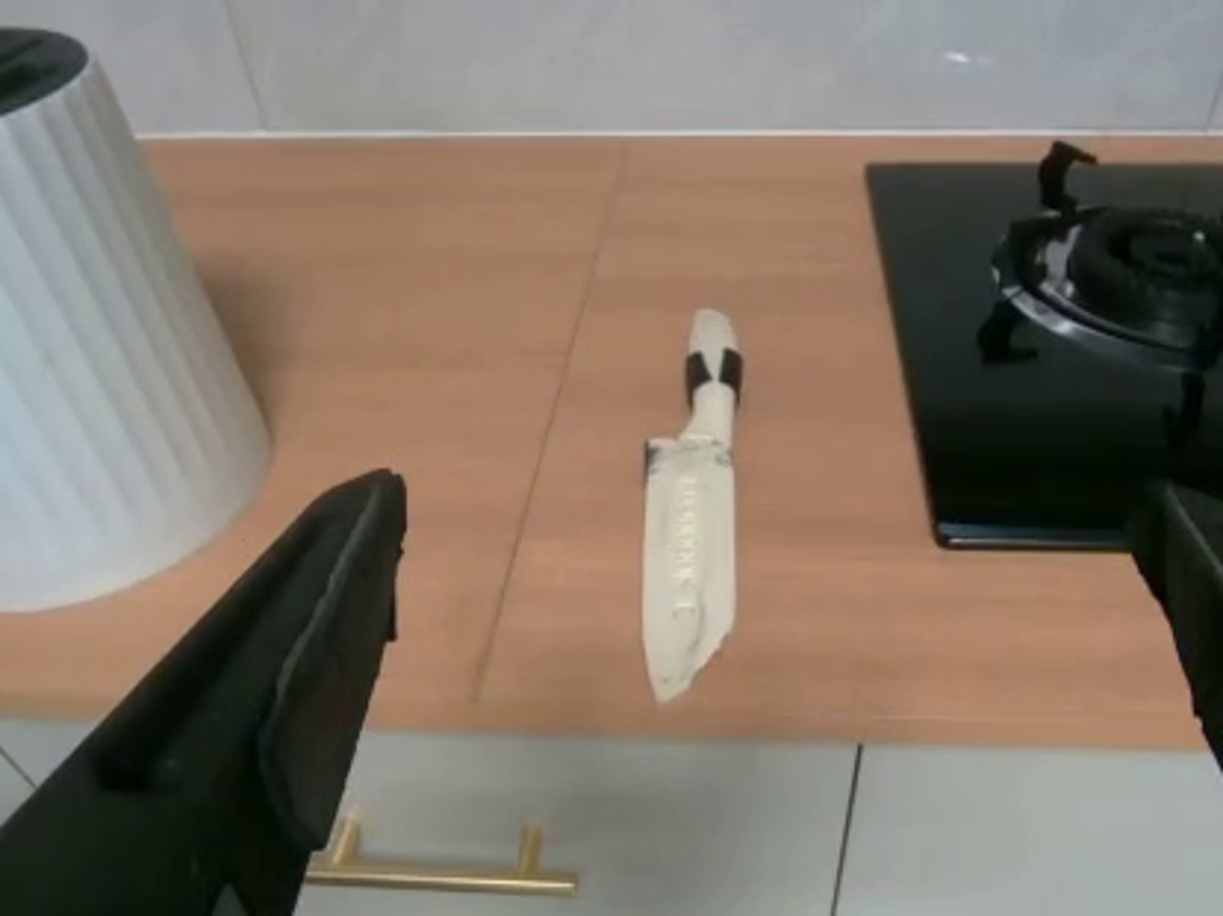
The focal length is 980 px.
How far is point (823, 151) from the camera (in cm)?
75.9
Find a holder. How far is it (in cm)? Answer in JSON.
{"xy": [7, 310], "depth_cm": 34.1}
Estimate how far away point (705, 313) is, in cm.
55.7
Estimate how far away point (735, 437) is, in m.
0.505
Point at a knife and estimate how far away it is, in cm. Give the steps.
Location: (691, 508)
Edges: (642, 505), (734, 507)
Size in the image = √((734 - 642)² + (507 - 505)²) = 92 px
True size ≈ 4.3 cm
Distance from the camera = focal length · true size / size in the image = 980 · 4.3 / 92 = 45.8 cm
